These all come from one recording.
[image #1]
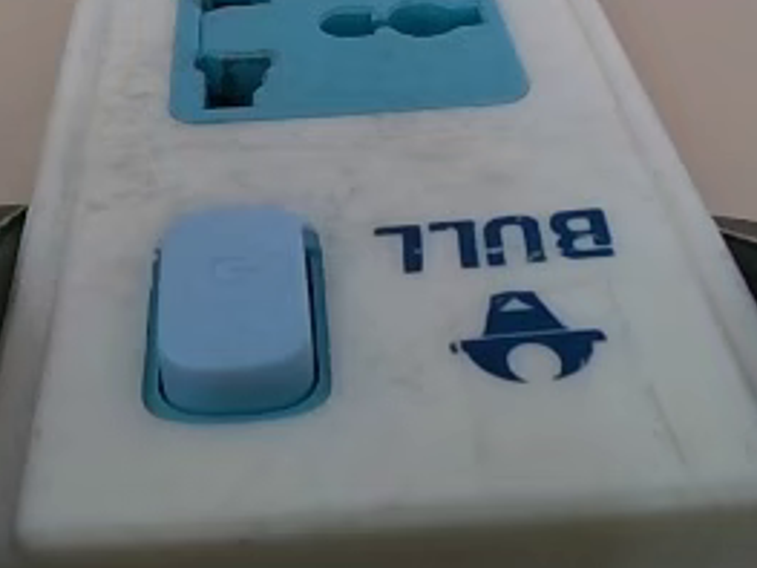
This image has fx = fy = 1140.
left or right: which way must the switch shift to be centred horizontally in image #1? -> right
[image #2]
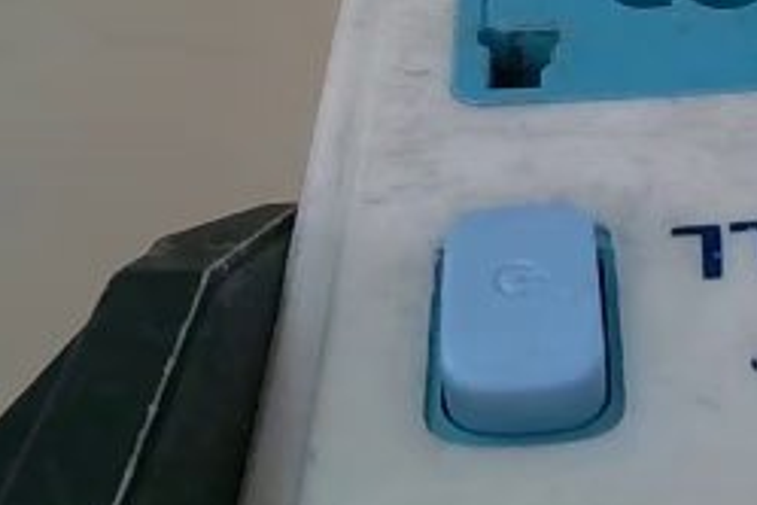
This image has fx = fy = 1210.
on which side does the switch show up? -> right
